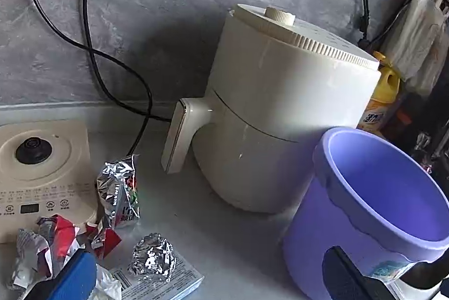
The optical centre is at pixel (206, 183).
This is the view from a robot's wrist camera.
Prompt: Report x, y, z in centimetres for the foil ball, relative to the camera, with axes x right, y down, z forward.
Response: (-5.1, 8.1, 25.9)

